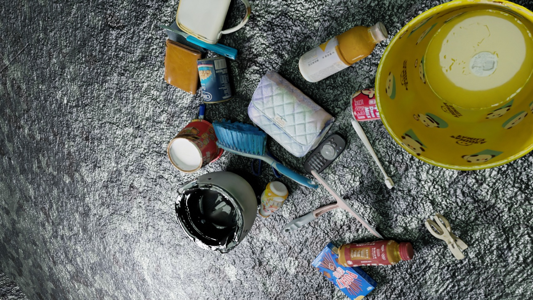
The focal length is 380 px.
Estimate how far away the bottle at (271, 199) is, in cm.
103.5
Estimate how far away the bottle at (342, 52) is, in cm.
79.4
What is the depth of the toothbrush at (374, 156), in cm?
86.2
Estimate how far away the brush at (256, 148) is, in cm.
98.9
